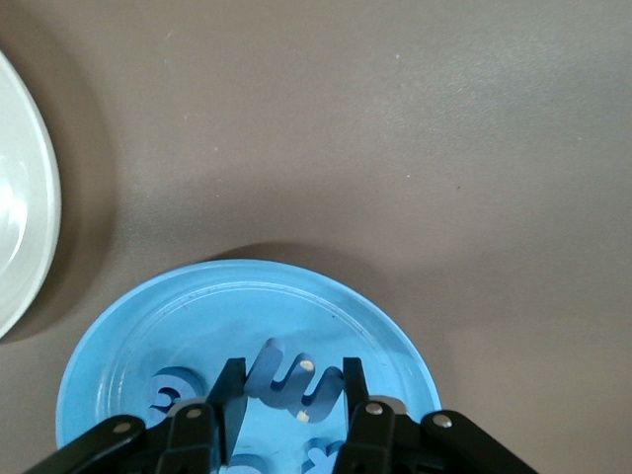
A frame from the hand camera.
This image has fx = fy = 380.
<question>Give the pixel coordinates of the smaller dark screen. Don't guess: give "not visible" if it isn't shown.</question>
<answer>not visible</answer>
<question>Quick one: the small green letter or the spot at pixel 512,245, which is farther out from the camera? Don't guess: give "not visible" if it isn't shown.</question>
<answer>not visible</answer>
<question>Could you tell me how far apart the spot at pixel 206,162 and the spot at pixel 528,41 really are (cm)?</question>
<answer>16.7cm</answer>
